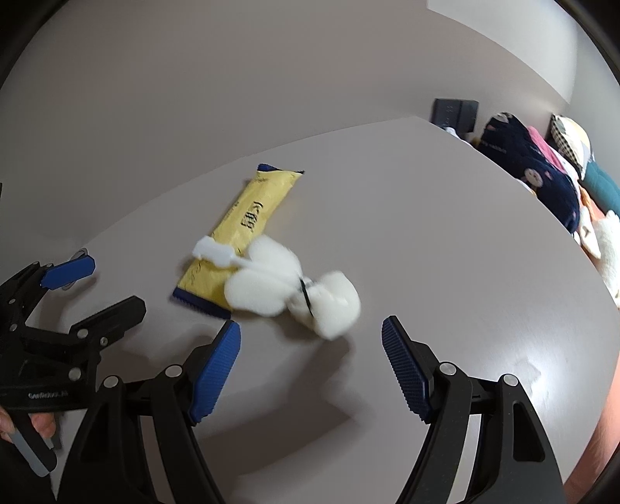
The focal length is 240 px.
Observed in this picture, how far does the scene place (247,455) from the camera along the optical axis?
98mm

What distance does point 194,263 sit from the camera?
0.156 metres

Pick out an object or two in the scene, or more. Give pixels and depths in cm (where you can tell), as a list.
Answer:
- black tie (306, 296)
- dark box (455, 112): 35.2 cm

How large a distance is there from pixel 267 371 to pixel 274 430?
37 mm

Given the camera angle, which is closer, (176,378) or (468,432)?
(176,378)

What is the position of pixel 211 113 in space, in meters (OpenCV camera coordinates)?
(-0.111, -0.165, 0.211)

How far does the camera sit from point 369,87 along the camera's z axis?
10.52 inches

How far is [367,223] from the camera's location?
0.628 ft

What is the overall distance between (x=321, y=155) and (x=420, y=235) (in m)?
0.153

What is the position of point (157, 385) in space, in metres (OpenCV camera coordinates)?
(-0.053, 0.043, 0.061)

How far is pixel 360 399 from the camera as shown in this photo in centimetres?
11.6

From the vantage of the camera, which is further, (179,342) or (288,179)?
(288,179)

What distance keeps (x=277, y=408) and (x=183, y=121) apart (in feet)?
0.917

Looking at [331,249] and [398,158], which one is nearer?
[331,249]

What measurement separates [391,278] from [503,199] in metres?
0.194

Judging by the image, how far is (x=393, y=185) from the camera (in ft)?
0.721

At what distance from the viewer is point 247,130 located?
0.817 feet

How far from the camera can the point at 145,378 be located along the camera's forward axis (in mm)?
124
